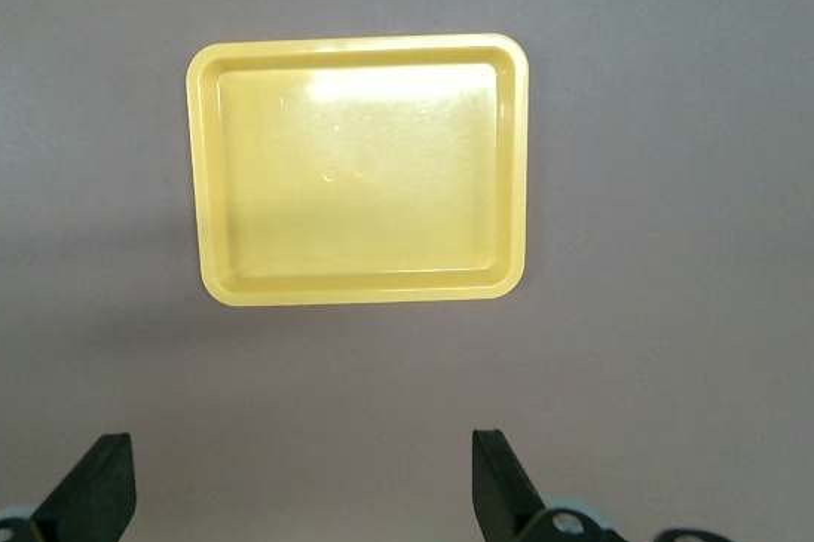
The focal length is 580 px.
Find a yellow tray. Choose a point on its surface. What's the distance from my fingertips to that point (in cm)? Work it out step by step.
Where the fingertips would meet: at (304, 441), depth ≈ 16.4 cm
Yellow tray: at (360, 164), depth ≈ 59.6 cm
Forward = object depth − fingertip depth = 59.6 − 16.4 = 43.2 cm
Right of the fingertips ≈ 2.9 cm
Down from the fingertips ≈ -13.1 cm
Total distance = √(forward² + right² + down²) = √(43.2² + 2.9² + (-13.1)²) = 45.2 cm
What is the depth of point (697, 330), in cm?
62.1
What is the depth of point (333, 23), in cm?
57.0
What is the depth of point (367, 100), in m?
0.584
